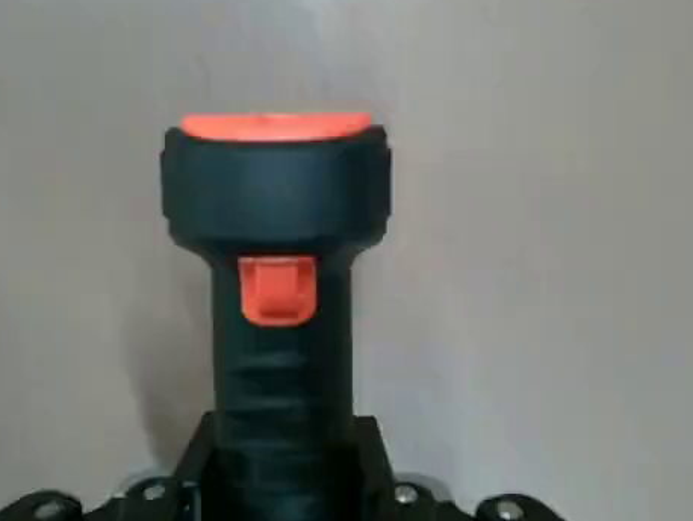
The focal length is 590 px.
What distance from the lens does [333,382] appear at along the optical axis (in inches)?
4.82

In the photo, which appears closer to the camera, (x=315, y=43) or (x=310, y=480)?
(x=310, y=480)

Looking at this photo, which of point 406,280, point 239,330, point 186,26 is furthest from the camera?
point 406,280

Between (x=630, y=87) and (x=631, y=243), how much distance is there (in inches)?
2.09

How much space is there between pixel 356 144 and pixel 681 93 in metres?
0.148

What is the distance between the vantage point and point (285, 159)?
104 millimetres

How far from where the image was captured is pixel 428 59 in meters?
0.191

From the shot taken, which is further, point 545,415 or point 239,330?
point 545,415

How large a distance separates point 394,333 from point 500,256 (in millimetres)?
45

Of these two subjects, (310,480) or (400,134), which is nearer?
(310,480)

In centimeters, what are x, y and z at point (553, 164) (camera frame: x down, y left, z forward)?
(-3.3, -7.0, 20.1)

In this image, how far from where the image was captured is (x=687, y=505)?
0.745 ft

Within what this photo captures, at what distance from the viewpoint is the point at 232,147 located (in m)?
0.105

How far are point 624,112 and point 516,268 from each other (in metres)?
0.063

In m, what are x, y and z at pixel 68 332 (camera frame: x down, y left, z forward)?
(0.024, 0.095, 0.197)

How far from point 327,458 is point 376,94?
0.119 metres

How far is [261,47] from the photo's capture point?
186 millimetres

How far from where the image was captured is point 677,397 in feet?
0.719

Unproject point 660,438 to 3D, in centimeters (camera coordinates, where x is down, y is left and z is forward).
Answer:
(6.6, -11.6, 22.1)

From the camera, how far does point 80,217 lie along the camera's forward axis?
19.0 centimetres

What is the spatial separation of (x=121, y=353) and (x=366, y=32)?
0.443 feet

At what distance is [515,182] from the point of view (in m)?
0.201

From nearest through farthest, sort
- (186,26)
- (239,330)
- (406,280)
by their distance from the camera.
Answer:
(239,330) < (186,26) < (406,280)
